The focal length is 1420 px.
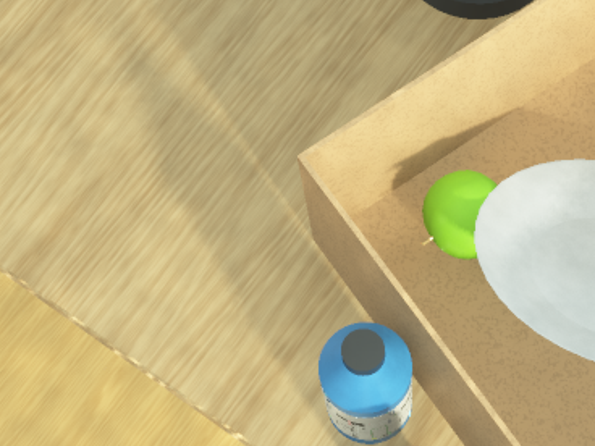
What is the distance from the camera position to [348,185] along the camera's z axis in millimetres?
1088

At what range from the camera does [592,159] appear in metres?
1.16

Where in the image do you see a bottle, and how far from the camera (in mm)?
[366,382], 977 mm

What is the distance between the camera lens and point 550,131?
1.17 m

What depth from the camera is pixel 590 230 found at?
1095 millimetres

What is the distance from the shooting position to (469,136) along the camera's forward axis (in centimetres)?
116.3

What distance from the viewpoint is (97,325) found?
1.14 m

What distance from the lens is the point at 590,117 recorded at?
3.836 feet
